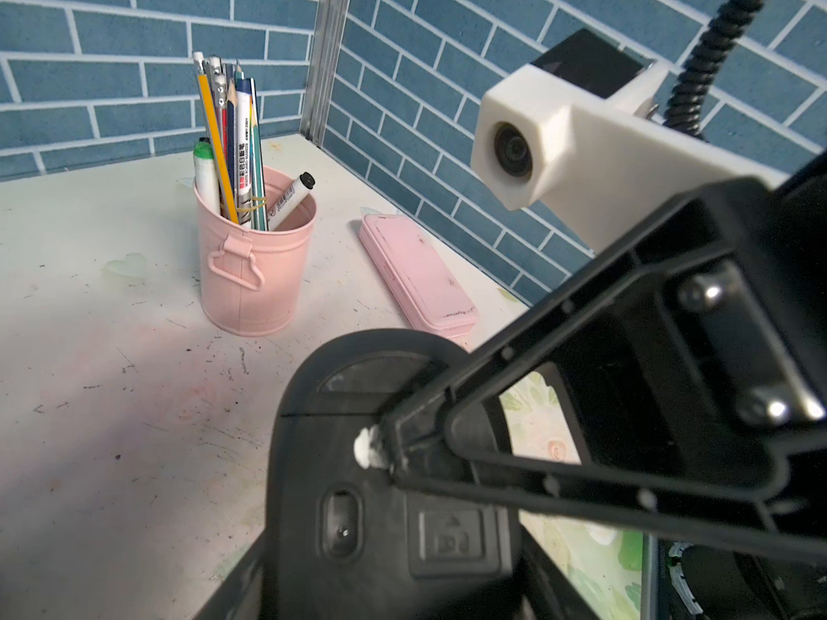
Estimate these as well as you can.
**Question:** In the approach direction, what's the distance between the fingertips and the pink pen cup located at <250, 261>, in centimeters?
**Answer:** 19.5 centimeters

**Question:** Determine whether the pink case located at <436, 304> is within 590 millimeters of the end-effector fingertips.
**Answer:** Yes

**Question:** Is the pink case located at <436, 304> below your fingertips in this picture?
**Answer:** No

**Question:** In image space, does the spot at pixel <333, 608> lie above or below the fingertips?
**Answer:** Below

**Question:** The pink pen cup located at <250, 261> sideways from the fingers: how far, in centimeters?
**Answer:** Left by 10.8 centimeters

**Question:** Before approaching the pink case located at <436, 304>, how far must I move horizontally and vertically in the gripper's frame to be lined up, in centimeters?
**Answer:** Right by 5.2 centimeters, down by 7.3 centimeters

